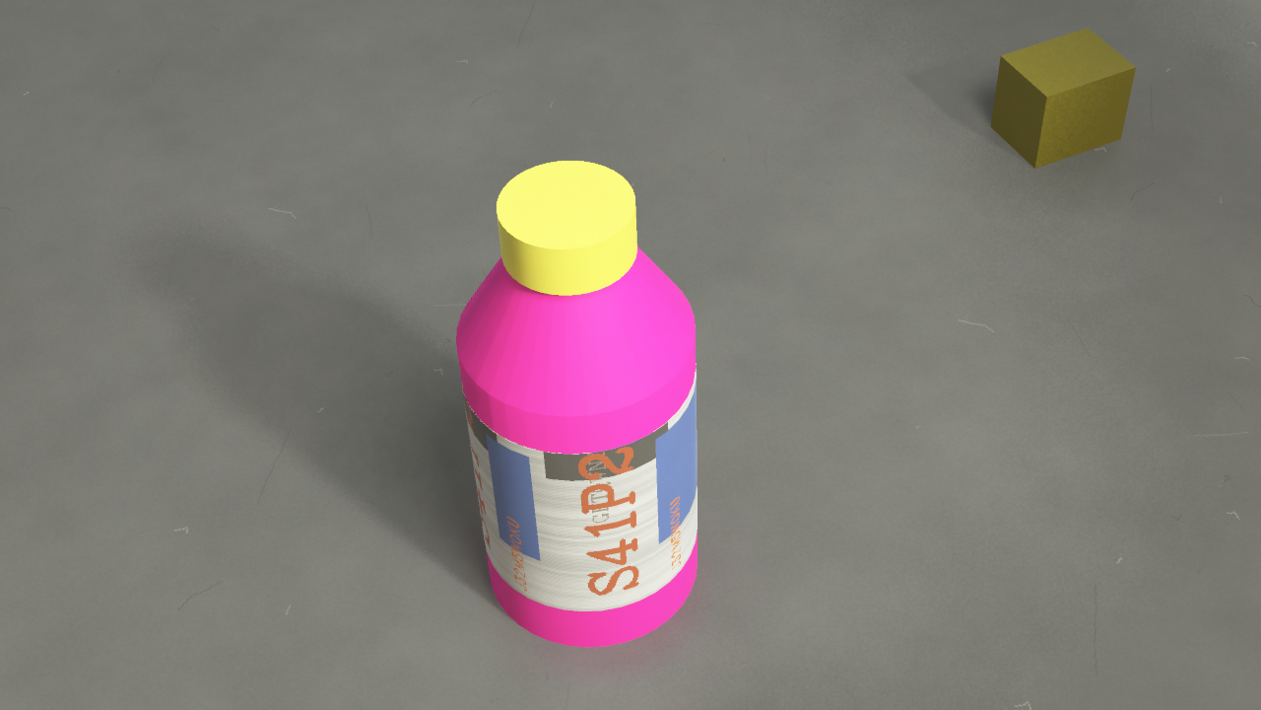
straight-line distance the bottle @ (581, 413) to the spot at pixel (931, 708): 0.120 metres
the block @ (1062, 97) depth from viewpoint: 0.547 metres
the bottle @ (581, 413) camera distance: 0.373 metres
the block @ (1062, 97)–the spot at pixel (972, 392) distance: 0.116 metres
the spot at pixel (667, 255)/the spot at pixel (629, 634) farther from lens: The spot at pixel (667, 255)
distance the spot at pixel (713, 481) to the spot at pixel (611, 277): 0.120 metres
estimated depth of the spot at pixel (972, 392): 0.492 metres
